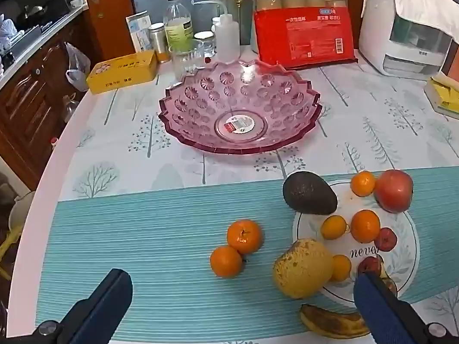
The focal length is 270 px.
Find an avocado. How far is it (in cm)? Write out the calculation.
Pixel: (308, 193)
Opposite edges: (308, 214), (312, 172)
Size in the image = √((312 − 308)² + (214 − 172)²) = 42 px
Real size ≈ 5.6 cm
Distance = focal length × real size / size in the image = 270 × 5.6 / 42 = 36.0 cm
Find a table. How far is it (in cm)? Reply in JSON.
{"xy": [457, 129], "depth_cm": 48.5}
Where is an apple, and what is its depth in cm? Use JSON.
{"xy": [394, 190], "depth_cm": 33.4}
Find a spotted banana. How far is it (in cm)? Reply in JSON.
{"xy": [332, 323], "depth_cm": 26.4}
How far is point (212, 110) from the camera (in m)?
0.485
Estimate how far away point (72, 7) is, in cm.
138.7
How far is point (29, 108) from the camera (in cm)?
107.9
